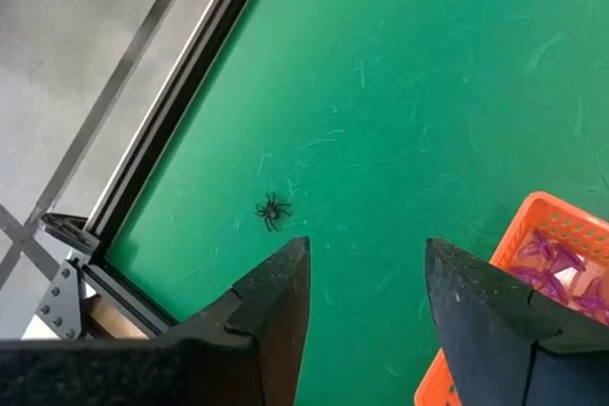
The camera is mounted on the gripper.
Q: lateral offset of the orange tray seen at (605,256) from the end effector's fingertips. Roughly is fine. Right by 7 inches.
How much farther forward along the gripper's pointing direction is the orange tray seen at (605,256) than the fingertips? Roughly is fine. ~5 inches.
